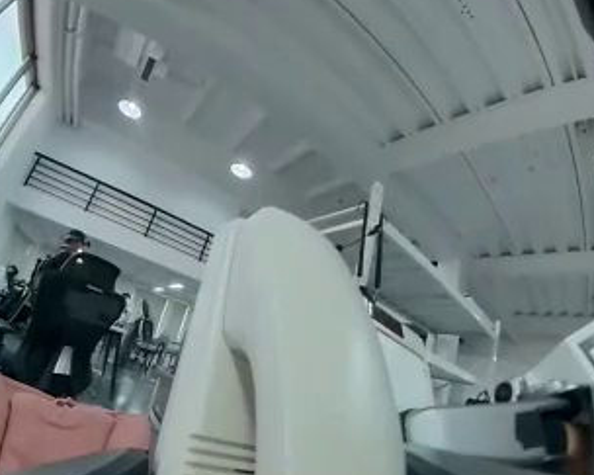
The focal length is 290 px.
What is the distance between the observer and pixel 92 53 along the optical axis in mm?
4412

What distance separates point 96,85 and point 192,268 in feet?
14.947

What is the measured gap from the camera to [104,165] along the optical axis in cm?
589.9

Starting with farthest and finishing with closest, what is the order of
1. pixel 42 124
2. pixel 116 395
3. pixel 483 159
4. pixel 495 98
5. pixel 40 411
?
1. pixel 42 124
2. pixel 116 395
3. pixel 483 159
4. pixel 495 98
5. pixel 40 411

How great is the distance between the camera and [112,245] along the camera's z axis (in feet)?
18.502

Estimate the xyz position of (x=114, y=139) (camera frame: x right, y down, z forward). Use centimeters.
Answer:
(-414.6, -246.0, 611.2)

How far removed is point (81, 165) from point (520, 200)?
7482 millimetres

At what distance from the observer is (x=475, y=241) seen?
9.489 ft

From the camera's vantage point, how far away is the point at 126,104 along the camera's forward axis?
5.481 meters

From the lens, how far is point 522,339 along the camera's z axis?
172.63 inches

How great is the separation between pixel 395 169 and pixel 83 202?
246.94 inches

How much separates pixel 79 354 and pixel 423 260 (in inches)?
73.89

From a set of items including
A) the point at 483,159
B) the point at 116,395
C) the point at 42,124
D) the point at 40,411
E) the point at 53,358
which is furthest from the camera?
the point at 42,124

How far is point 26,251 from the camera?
5223 mm

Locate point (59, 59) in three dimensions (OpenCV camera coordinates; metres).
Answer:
(-3.973, -3.396, 3.997)

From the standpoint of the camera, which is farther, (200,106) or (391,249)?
(200,106)

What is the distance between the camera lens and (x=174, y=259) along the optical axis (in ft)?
21.136

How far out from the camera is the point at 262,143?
6162mm

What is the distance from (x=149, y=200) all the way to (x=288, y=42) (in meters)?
5.870

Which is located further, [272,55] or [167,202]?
[167,202]

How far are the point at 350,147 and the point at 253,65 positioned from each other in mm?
827

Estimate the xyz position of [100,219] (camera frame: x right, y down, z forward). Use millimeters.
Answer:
(-4220, -541, 5619)
